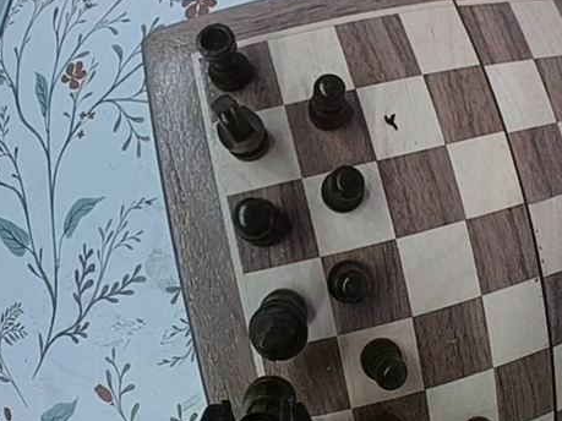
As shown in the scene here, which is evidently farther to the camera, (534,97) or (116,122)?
(116,122)

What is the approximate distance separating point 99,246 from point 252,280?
8.2cm

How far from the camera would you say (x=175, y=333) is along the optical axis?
18.0cm

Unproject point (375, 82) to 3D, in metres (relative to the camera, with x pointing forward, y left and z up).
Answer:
(0.161, -0.039, 0.052)

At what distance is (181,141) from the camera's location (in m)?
0.165

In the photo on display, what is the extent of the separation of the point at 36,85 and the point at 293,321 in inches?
7.70

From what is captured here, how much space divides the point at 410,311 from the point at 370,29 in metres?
0.116

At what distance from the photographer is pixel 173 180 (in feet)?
0.535

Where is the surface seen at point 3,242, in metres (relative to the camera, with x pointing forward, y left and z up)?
(0.190, 0.149, -0.018)

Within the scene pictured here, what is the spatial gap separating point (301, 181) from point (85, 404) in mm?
153

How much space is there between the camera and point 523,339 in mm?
147

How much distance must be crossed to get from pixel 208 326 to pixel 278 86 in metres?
0.099

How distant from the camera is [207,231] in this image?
0.160 metres

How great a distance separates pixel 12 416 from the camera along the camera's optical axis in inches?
7.07

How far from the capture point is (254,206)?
0.398ft

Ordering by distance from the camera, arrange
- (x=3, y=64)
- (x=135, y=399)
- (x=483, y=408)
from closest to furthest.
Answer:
(x=483, y=408) < (x=135, y=399) < (x=3, y=64)

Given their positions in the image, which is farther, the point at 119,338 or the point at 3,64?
the point at 3,64

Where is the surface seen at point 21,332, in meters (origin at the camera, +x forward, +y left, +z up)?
(0.184, 0.136, -0.065)

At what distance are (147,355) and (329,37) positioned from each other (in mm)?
164

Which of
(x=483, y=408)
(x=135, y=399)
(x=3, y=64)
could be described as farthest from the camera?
(x=3, y=64)

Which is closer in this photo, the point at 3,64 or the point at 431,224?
the point at 431,224

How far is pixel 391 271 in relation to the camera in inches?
6.04

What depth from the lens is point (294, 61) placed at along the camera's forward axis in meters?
0.165
